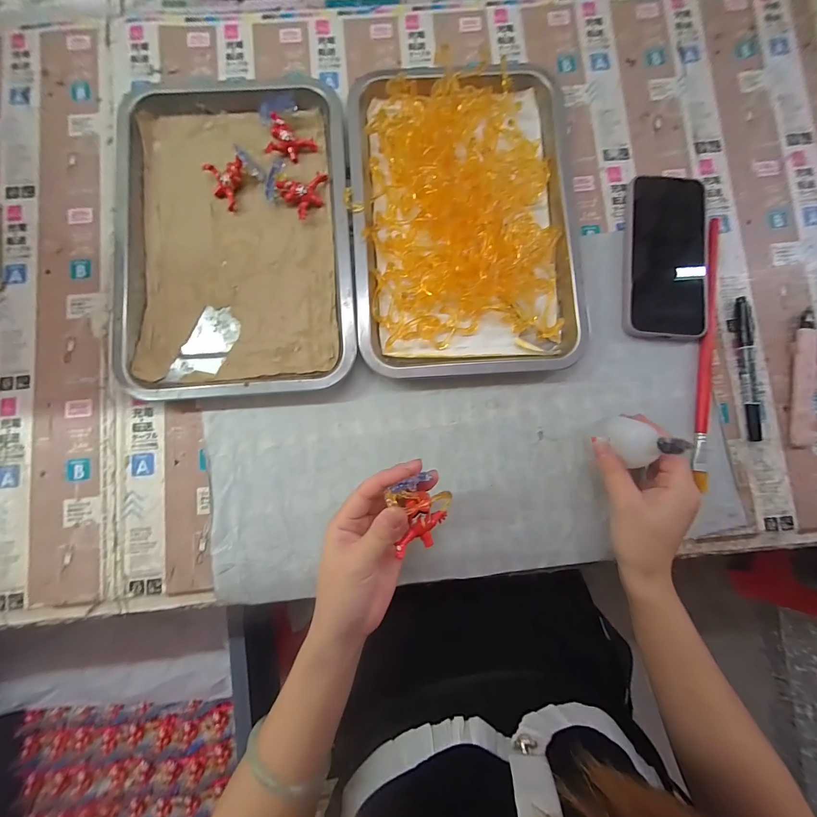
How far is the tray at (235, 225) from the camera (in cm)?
33.7
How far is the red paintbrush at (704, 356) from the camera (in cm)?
33.7
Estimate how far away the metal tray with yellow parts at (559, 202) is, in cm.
33.5
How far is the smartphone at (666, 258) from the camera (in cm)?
34.5
